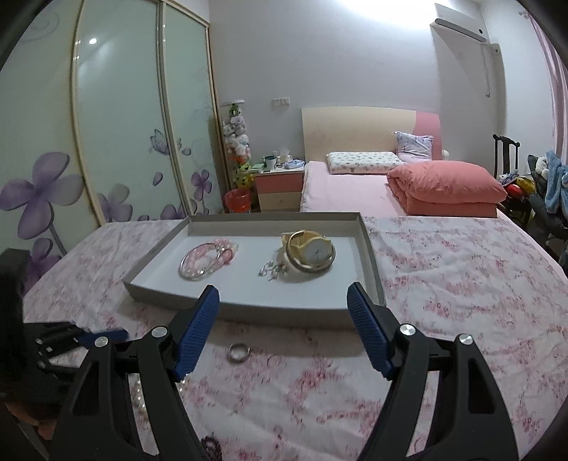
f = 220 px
The gold watch at (312, 255) is at a depth of 0.28 metres.
The camera is separated from the bed at (340, 188) by 1.43 metres.
The camera sees the folded pink quilt at (447, 188) at a depth of 0.88 metres.
